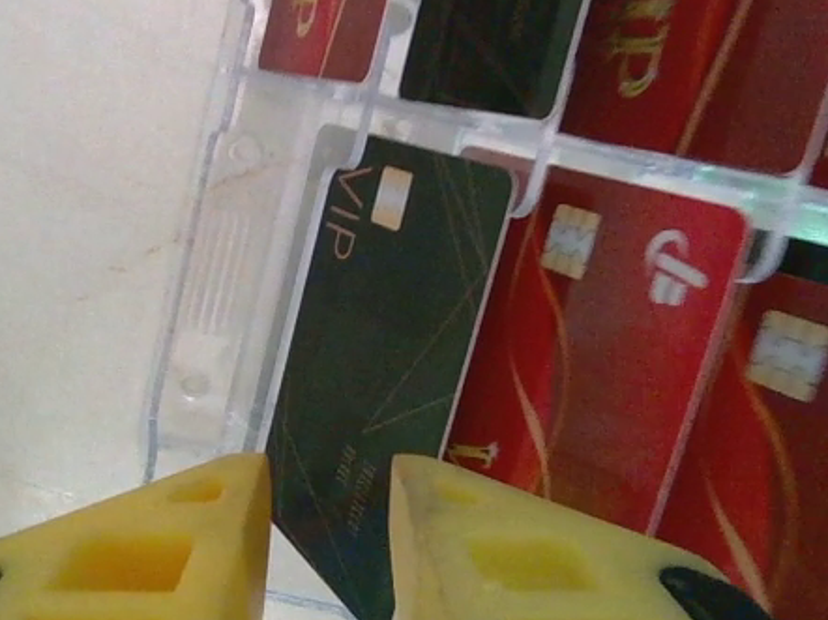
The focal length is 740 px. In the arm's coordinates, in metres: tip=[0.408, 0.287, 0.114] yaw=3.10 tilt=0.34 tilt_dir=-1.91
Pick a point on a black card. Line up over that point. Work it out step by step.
Black card: at (383, 375)
Going straight down, the gripper lands at: (303, 352)
Offset right in the picture ~ 0.013 m
Offset up in the picture ~ 0.001 m
Picture right, in the arm's axes = (cos(yaw), sin(yaw)) = (cos(3.10), sin(3.10)) = (-0.999, 0.042)
Picture up, in the arm's axes = (-sin(yaw), cos(yaw)) = (-0.042, -0.999)
Move = offset right * picture right + offset up * picture up = 0.013 * (-0.999, 0.042) + 0.001 * (-0.042, -0.999) = (-0.013, 0.000) m
New position = tip + move = (0.408, 0.287) + (-0.013, 0.000) = (0.395, 0.287) m
Distance to move = sqrt((-0.013)**2 + 0.000**2) = 0.013 m
Lined up to begin with (within 0.02 m)? 0.013 < 0.02, so yes
